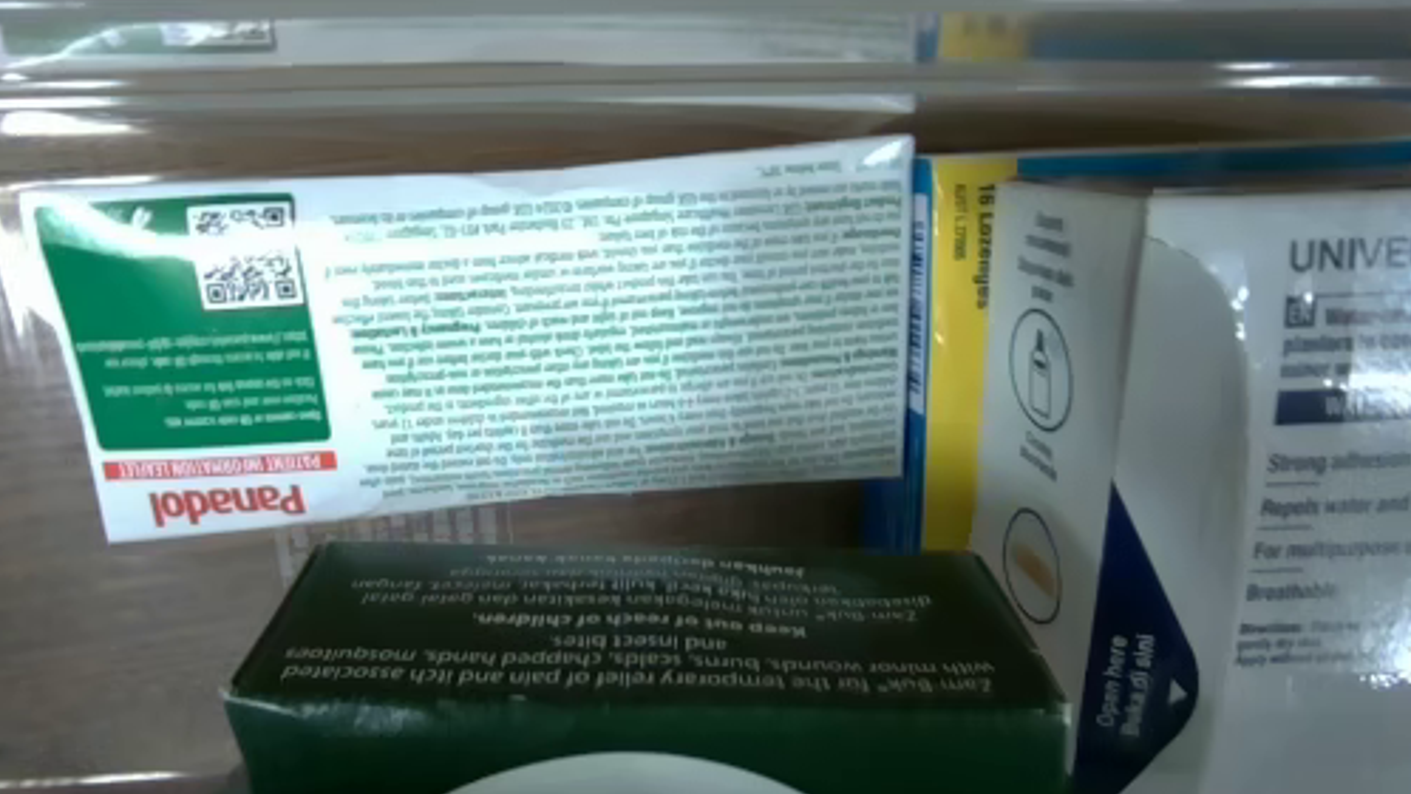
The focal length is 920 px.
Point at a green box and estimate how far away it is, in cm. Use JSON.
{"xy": [726, 733], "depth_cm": 6.6}
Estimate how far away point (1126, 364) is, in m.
0.091
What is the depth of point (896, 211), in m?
0.126
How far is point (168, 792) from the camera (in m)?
0.178
